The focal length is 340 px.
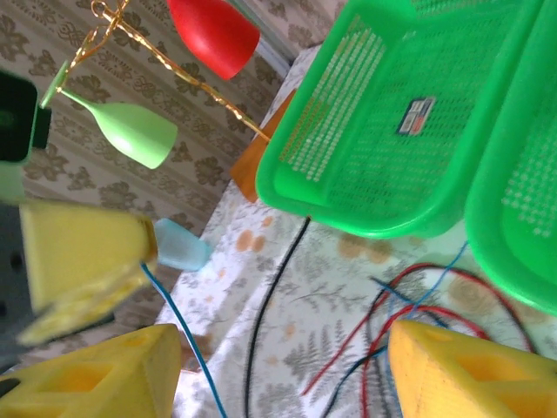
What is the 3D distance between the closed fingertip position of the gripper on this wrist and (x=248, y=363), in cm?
38.5

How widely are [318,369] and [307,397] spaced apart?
3.0 centimetres

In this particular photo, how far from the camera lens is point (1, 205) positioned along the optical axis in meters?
0.11

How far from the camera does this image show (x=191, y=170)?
731 mm

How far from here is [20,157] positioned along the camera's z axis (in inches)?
6.45

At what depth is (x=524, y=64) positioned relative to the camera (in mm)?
248

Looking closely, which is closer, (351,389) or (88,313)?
(88,313)

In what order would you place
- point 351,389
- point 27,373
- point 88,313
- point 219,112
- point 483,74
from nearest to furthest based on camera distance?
point 27,373, point 88,313, point 351,389, point 483,74, point 219,112

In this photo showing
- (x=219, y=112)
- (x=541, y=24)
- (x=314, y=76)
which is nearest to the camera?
(x=541, y=24)

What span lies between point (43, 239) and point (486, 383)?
126 mm

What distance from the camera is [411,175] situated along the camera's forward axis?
39.2 centimetres

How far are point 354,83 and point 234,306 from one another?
14.76 inches

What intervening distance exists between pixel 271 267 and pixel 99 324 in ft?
1.15

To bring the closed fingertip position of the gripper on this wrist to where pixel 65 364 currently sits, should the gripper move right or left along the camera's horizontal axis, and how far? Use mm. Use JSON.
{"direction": "left", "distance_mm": 46}

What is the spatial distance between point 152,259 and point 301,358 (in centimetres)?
31.2

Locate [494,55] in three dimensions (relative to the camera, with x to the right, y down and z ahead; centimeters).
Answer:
(24.4, -17.5, 38.4)

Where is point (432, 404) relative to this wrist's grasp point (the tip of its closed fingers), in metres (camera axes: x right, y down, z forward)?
(0.030, 0.005, -0.023)

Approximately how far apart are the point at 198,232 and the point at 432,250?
1.783 ft

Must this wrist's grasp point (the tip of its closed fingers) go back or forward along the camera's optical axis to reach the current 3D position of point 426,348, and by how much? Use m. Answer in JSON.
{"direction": "back", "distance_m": 0.020}

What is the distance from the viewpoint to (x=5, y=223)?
111 mm

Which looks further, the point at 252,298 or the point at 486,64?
the point at 252,298

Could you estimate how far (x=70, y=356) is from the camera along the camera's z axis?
7.2cm

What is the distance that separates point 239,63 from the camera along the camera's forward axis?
0.44 metres

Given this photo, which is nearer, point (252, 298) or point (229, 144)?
point (252, 298)

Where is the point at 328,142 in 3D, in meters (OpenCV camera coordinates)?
(0.068, -0.094, 0.484)

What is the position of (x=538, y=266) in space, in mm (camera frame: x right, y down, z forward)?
(180, 41, 235)

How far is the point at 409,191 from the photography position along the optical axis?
0.39 meters
